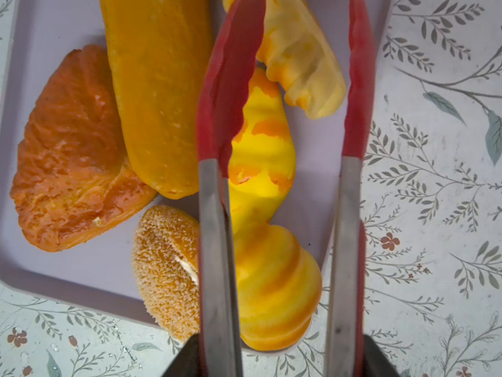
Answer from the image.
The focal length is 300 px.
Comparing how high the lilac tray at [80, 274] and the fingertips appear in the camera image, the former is higher.
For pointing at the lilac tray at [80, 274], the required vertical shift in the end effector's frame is down.
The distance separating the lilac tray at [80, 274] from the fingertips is 22.7 centimeters.
